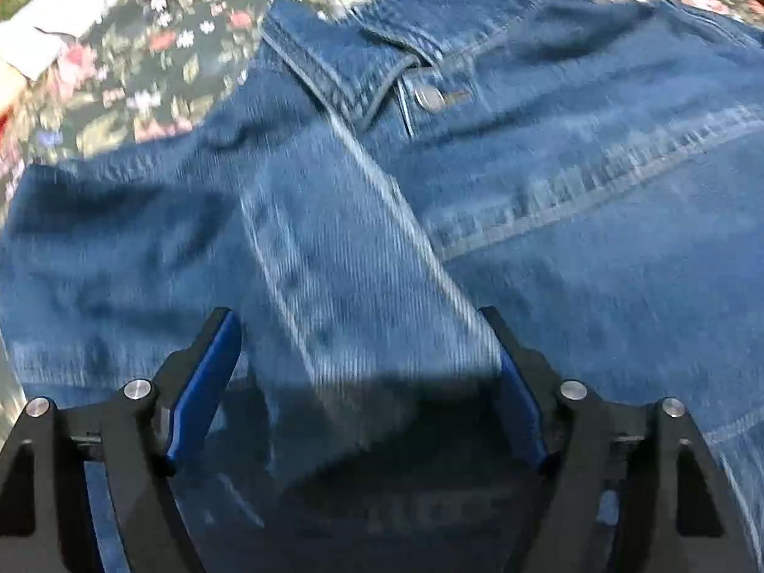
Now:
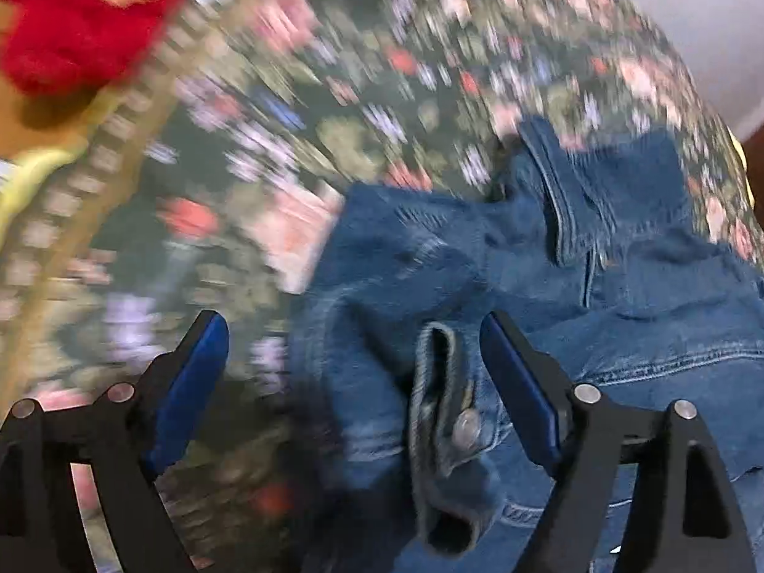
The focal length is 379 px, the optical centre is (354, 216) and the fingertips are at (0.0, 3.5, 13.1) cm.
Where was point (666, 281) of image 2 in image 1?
[569, 81]
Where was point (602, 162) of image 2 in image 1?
out of view
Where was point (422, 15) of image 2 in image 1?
out of view
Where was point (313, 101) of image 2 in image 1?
[81, 117]
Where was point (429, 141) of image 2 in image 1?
[195, 91]
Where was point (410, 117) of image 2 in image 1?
[169, 81]
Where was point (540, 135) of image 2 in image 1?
[271, 15]
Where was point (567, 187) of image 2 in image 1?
[320, 43]
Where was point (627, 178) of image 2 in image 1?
out of view
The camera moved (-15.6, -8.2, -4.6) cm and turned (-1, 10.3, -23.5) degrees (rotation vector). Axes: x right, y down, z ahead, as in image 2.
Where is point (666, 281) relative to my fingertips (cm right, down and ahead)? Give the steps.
Same point in image 1: (569, 81)
Lens distortion: too large to triangulate
Depth by eye: about 22.4 cm
Right of the camera: about 25.2 cm
Down from the camera: about 5.3 cm
From the fingertips = (right, down, depth) - fingertips = (25.2, 5.3, 22.4) - (0.0, 3.5, 13.1) = (25.2, 1.8, 9.3) cm
Between the fingers? no
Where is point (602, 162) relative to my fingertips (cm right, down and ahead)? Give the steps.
Same point in image 1: out of view, so can't triangulate
Depth by eye: about 25.6 cm
Right of the camera: about 20.0 cm
Down from the camera: about -4.3 cm
From the fingertips = (right, down, depth) - fingertips = (20.0, -4.3, 25.6) - (0.0, 3.5, 13.1) = (20.0, -7.8, 12.5) cm
Between the fingers? no
